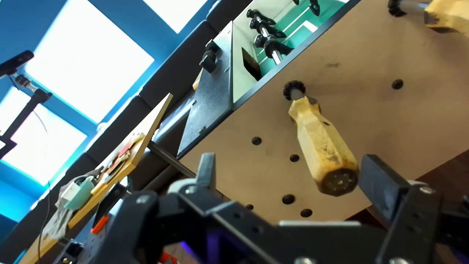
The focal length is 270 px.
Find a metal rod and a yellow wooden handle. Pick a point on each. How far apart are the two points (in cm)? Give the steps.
Metal rod: at (163, 154), depth ≈ 177.4 cm
Yellow wooden handle: at (331, 161), depth ≈ 19.8 cm
Gap across the image ≈ 56.4 cm
Depth gap = 177.4 - 19.8 = 157.6 cm
Straight-line distance = sqrt(gap across the image^2 + depth gap^2) = sqrt(56.4^2 + 157.6^2) = 167.4 cm
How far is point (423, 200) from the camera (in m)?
0.106
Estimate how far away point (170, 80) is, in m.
3.318
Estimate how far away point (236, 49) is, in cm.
69.3
